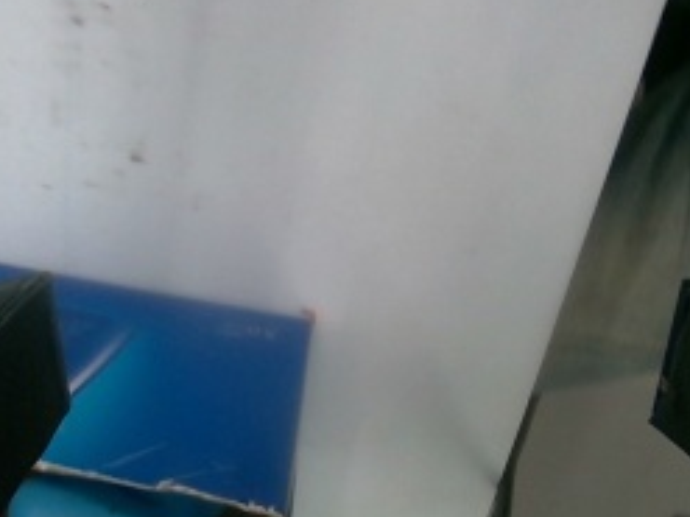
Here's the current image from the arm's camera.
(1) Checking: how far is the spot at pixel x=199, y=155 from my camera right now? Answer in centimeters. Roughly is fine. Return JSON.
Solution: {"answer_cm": 34}
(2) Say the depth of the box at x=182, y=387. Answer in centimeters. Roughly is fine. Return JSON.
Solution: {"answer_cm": 27}
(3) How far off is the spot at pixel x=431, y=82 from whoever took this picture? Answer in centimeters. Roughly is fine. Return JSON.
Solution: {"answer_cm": 33}
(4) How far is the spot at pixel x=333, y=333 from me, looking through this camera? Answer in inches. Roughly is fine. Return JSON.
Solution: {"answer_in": 15}
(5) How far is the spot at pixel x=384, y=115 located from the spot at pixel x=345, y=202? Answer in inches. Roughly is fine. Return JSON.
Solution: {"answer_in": 2}
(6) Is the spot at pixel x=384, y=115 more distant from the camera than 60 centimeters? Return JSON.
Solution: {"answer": false}
